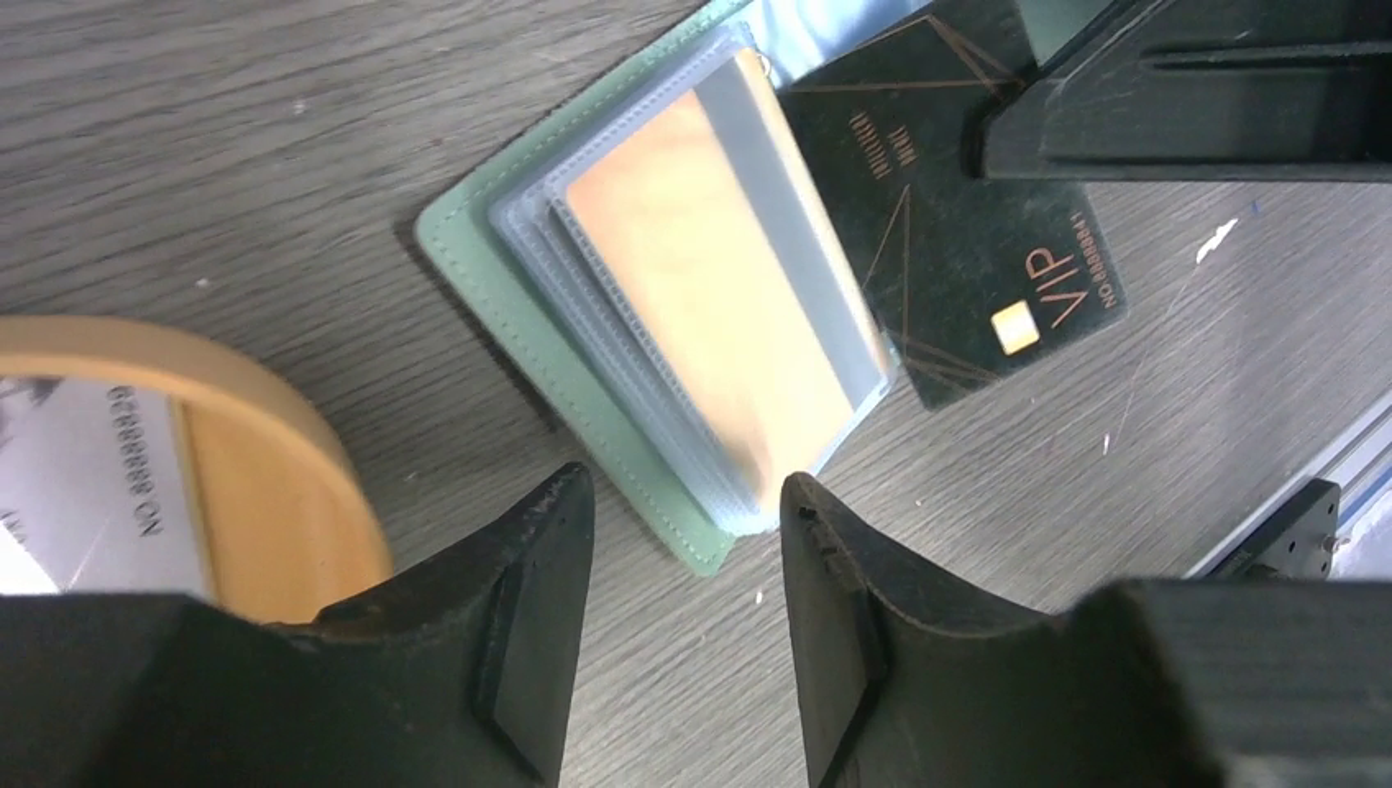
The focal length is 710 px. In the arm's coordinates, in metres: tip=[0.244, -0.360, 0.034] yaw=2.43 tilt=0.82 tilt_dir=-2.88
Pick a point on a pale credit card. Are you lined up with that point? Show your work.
Pale credit card: at (74, 476)
Spot straight below the gripper: (664, 472)
Error right in the picture ≈ -0.100 m
Error up in the picture ≈ 0.014 m
Picture right, in the arm's axes = (cos(yaw), sin(yaw)) = (cos(2.43), sin(2.43)) = (-0.757, 0.653)
Picture up, in the arm's axes = (-sin(yaw), cos(yaw)) = (-0.653, -0.757)
Move = error right * picture right + error up * picture up = -0.100 * (-0.757, 0.653) + 0.014 * (-0.653, -0.757) = (0.067, -0.076) m
New position = tip + move = (0.244, -0.360) + (0.067, -0.076) = (0.311, -0.436) m
Length of the move = sqrt(0.067^2 + (-0.076)^2) = 0.101 m
Lined up (within 0.02 m)? 0.101 >= 0.02, so no
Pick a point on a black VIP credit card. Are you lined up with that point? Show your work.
Black VIP credit card: at (969, 273)
Spot straight below the gripper: (664, 472)
Error right in the picture ≈ 0.069 m
Error up in the picture ≈ 0.042 m
Picture right, in the arm's axes = (cos(yaw), sin(yaw)) = (cos(2.43), sin(2.43)) = (-0.757, 0.653)
Picture up, in the arm's axes = (-sin(yaw), cos(yaw)) = (-0.653, -0.757)
Move = error right * picture right + error up * picture up = 0.069 * (-0.757, 0.653) + 0.042 * (-0.653, -0.757) = (-0.080, 0.013) m
New position = tip + move = (0.244, -0.360) + (-0.080, 0.013) = (0.164, -0.347) m
Length of the move = sqrt((-0.080)^2 + 0.013^2) = 0.081 m
Lined up (within 0.02 m)? 0.081 >= 0.02, so no
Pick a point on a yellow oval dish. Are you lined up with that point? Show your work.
Yellow oval dish: at (247, 493)
Spot straight below the gripper: (664, 472)
Error right in the picture ≈ -0.078 m
Error up in the picture ≈ 0.006 m, ignoring height (the point only appears below the landing spot because of the viewpoint)
Picture right, in the arm's axes = (cos(yaw), sin(yaw)) = (cos(2.43), sin(2.43)) = (-0.757, 0.653)
Picture up, in the arm's axes = (-sin(yaw), cos(yaw)) = (-0.653, -0.757)
Move = error right * picture right + error up * picture up = -0.078 * (-0.757, 0.653) + 0.006 * (-0.653, -0.757) = (0.055, -0.055) m
New position = tip + move = (0.244, -0.360) + (0.055, -0.055) = (0.299, -0.415) m
Length of the move = sqrt(0.055^2 + (-0.055)^2) = 0.078 m
Lined up (within 0.02 m)? 0.078 >= 0.02, so no
